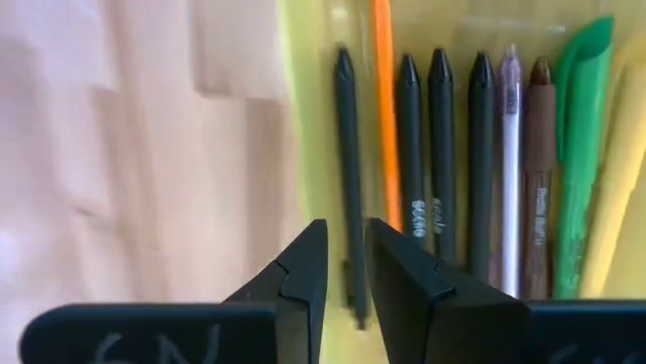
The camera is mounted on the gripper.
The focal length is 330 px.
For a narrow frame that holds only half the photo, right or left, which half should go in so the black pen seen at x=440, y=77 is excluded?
Left.

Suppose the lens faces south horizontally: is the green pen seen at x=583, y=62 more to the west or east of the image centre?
West.

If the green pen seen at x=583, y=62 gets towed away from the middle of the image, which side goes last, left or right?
Left.

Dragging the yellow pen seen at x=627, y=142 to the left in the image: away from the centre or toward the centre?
Toward the centre.

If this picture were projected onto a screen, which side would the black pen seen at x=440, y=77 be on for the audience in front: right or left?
Right.

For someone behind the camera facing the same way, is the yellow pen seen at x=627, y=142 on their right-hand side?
Yes.

